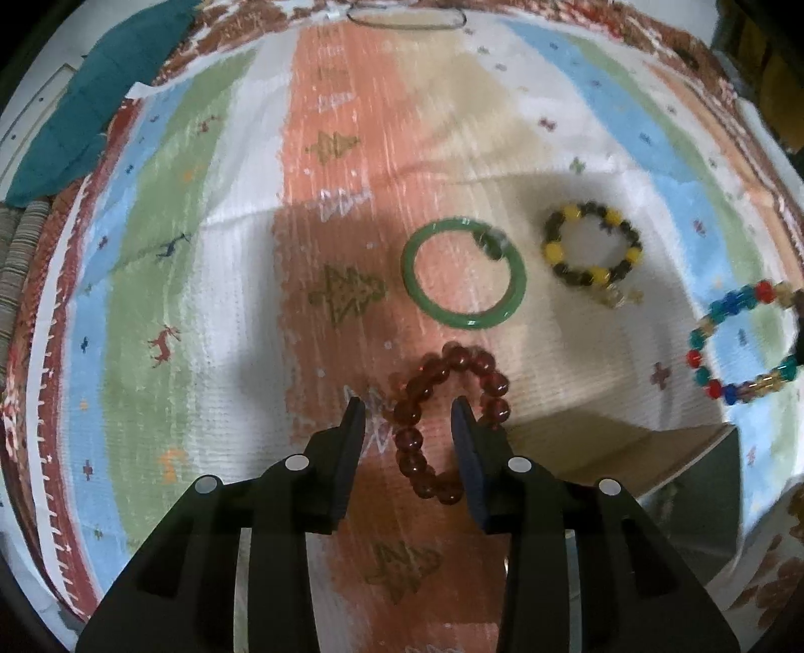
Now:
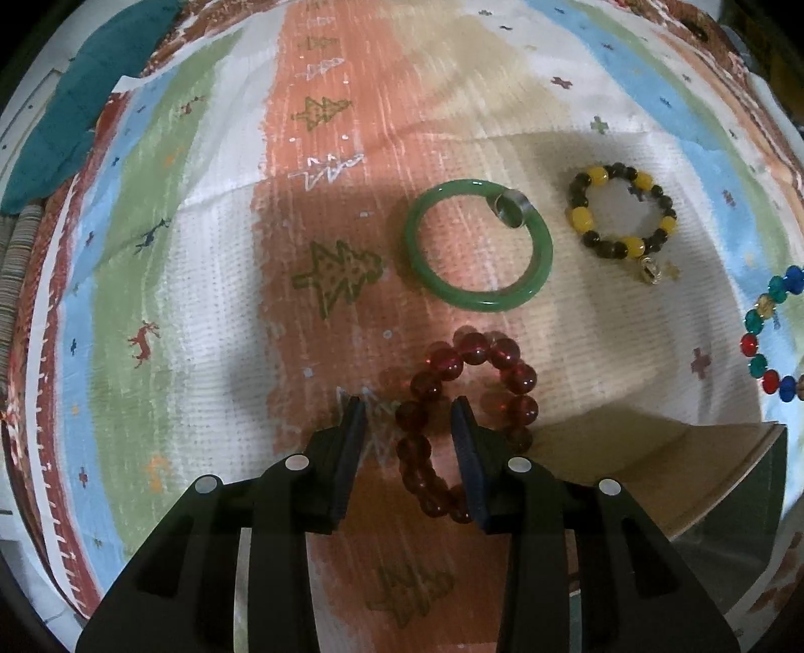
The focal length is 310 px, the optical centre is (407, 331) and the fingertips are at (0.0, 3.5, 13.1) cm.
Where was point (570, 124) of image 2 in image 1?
[551, 166]
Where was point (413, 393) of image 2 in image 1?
[408, 395]
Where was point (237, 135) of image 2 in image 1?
[256, 162]
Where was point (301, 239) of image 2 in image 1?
[317, 263]
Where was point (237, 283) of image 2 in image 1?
[258, 296]
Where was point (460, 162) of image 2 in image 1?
[452, 202]
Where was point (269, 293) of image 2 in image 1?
[288, 307]
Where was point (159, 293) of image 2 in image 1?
[182, 300]
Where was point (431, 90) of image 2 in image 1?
[430, 131]
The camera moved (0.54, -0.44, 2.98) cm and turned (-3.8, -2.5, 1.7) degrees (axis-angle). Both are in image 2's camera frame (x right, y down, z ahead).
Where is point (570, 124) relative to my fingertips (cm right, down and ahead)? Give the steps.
Same point in image 1: (551, 166)
Lens distortion: too large to triangulate
Depth ≈ 15.4 cm
Right of the camera ≈ 11.1 cm
Down from the camera ≈ -14.2 cm
From the fingertips = (right, down, depth) − fingertips = (11.1, -14.2, 15.4) − (0.0, 3.5, 13.1) = (11.1, -17.7, 2.3) cm
Would the fingertips close on that exact spot? no
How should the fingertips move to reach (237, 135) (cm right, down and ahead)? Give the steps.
Same point in image 1: (256, 162)
Lens distortion: too large to triangulate
Depth ≈ 16.5 cm
Right of the camera ≈ -12.3 cm
Down from the camera ≈ -14.2 cm
From the fingertips = (right, down, depth) − fingertips = (-12.3, -14.2, 16.5) − (0.0, 3.5, 13.1) = (-12.3, -17.7, 3.4) cm
Would the fingertips close on that exact spot? no
